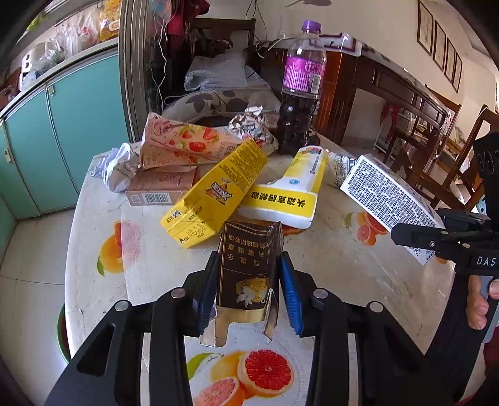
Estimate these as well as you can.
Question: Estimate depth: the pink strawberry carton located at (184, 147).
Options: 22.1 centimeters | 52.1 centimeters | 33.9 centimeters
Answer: 22.1 centimeters

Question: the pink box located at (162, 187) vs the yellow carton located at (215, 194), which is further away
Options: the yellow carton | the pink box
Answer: the pink box

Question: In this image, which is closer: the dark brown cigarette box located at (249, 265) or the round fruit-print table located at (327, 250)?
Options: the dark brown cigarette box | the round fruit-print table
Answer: the dark brown cigarette box

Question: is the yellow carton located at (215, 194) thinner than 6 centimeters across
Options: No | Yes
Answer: Yes

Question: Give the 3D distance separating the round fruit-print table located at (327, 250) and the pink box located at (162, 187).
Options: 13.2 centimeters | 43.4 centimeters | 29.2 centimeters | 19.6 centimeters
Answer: 19.6 centimeters

